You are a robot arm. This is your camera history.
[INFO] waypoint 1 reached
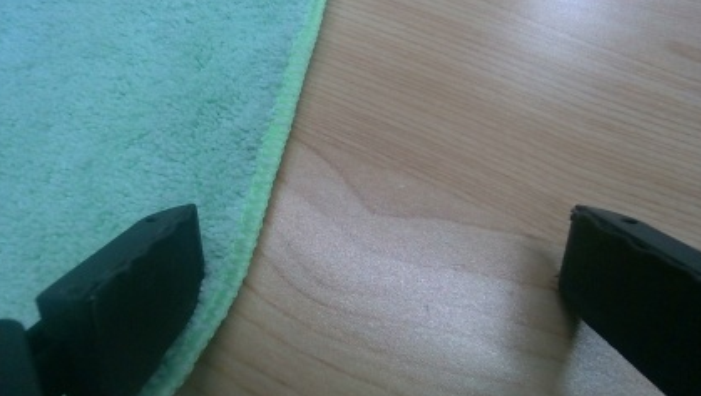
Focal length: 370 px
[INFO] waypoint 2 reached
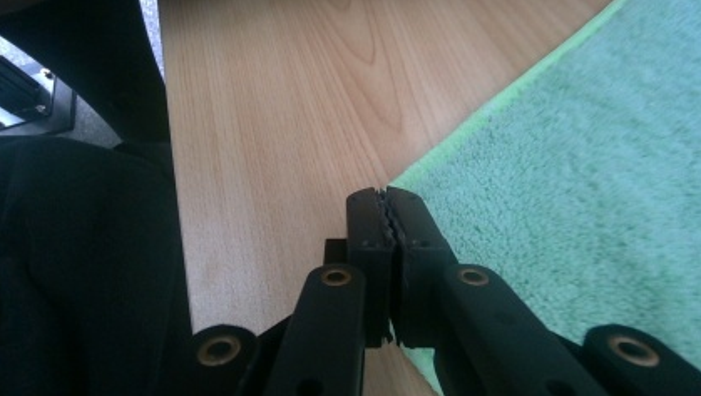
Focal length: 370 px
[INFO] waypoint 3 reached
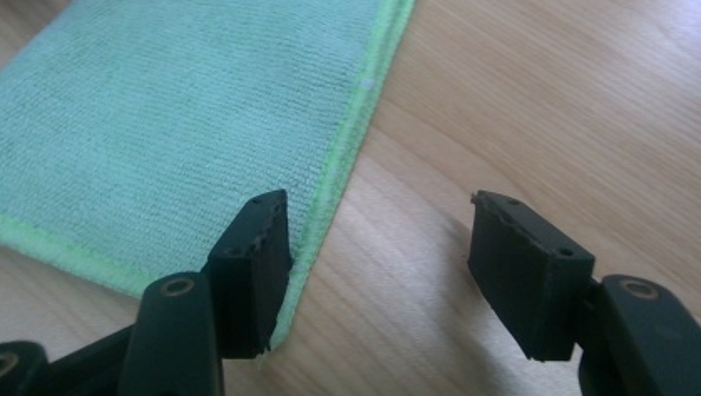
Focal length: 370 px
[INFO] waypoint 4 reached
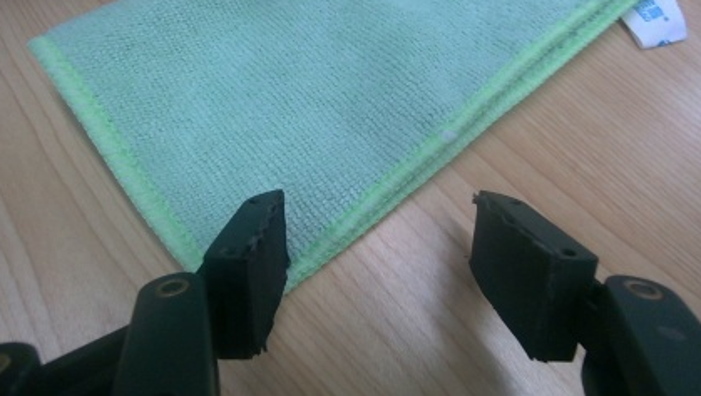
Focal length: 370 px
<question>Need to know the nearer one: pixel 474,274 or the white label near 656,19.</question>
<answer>Pixel 474,274.</answer>
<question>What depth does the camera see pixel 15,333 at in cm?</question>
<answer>Approx. 10.0 cm.</answer>
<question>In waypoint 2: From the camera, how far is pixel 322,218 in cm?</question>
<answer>Approx. 14.4 cm.</answer>
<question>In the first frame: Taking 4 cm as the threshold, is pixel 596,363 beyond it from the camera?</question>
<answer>Yep.</answer>
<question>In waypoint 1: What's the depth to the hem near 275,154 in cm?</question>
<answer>Approx. 10.2 cm.</answer>
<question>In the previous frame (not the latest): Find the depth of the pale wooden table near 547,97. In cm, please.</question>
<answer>Approx. 13.3 cm.</answer>
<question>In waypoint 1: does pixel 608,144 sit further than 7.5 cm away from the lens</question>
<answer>Yep.</answer>
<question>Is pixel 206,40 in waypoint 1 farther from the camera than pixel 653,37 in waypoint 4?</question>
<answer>Nope.</answer>
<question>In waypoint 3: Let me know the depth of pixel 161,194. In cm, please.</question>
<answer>Approx. 10.0 cm.</answer>
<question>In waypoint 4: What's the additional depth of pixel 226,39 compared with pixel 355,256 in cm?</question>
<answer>Approx. 2.0 cm.</answer>
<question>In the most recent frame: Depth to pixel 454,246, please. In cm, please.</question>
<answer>Approx. 11.1 cm.</answer>
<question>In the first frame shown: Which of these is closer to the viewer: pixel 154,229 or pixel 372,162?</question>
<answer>Pixel 154,229.</answer>
